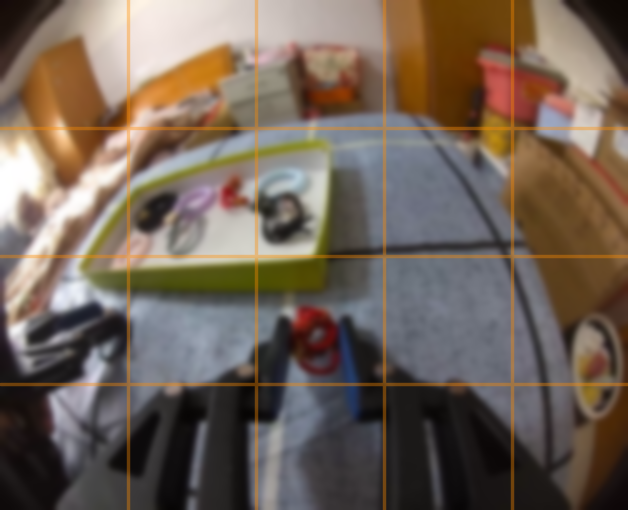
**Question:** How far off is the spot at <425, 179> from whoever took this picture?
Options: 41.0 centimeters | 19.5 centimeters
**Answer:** 19.5 centimeters

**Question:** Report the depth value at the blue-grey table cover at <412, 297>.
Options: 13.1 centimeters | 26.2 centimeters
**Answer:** 13.1 centimeters

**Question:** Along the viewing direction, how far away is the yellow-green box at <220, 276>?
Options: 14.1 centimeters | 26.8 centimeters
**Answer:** 14.1 centimeters

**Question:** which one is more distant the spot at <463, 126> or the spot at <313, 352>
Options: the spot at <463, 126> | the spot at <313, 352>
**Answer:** the spot at <463, 126>

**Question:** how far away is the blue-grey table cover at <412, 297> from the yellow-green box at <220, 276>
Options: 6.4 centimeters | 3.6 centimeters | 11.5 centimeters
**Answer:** 11.5 centimeters

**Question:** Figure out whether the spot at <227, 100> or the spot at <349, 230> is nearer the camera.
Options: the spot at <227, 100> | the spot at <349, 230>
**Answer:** the spot at <349, 230>

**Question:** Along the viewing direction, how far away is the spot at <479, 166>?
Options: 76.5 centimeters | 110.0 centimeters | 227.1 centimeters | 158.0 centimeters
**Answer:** 76.5 centimeters

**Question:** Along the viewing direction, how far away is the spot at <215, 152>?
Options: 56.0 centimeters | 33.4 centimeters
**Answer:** 33.4 centimeters

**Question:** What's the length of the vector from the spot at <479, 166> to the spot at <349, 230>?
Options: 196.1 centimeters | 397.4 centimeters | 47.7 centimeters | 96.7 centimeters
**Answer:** 96.7 centimeters

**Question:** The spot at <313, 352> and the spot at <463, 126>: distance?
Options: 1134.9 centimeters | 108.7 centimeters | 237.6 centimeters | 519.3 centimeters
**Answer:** 108.7 centimeters

